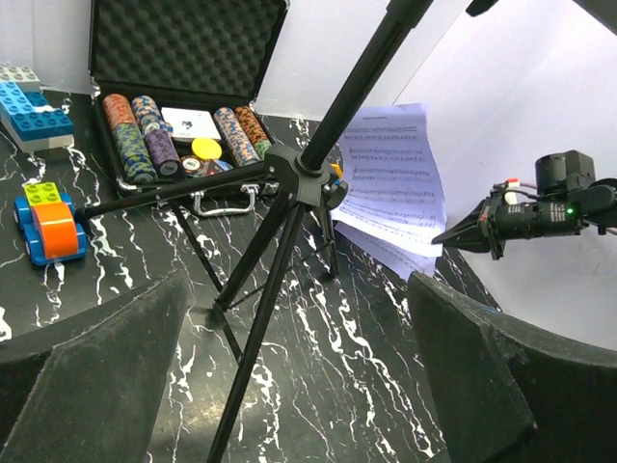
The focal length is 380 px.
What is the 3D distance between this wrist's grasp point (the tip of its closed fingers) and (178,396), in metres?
0.328

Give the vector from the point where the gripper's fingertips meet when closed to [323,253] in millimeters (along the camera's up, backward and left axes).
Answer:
(-13, -496, -39)

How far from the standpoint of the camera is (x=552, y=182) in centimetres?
53.7

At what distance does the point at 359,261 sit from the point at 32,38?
60.5 cm

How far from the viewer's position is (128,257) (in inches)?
18.91

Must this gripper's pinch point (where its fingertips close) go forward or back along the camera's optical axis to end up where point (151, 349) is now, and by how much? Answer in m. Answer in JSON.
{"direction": "back", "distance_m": 0.034}

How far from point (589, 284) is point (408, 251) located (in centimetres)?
34.2

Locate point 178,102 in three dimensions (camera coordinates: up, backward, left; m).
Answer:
(0.235, -0.670, 0.218)

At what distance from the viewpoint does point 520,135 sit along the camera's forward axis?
2.457 feet

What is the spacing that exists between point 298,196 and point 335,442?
32.4cm

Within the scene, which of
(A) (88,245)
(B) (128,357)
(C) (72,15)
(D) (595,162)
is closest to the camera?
(B) (128,357)

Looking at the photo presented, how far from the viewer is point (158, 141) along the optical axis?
0.570 meters

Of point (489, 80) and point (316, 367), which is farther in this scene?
point (489, 80)

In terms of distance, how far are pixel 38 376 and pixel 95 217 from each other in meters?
0.487

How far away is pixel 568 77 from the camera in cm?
67.7

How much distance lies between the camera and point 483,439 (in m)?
0.089

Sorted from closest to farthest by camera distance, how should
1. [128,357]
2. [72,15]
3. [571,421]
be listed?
[571,421] < [128,357] < [72,15]

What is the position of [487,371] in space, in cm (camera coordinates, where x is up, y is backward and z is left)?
(-3.2, -8.7, -4.3)

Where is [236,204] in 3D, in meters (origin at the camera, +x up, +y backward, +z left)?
(0.050, -0.619, 0.106)

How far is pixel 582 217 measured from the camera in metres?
0.503

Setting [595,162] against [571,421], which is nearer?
[571,421]

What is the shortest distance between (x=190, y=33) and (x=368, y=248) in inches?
18.72

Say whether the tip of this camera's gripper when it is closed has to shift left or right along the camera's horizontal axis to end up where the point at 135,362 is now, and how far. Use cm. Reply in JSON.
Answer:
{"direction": "left", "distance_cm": 4.4}

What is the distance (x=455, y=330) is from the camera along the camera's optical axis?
0.343ft

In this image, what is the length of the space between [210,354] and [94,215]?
0.221 metres

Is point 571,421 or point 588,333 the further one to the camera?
point 588,333

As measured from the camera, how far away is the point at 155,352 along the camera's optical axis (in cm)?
11.8
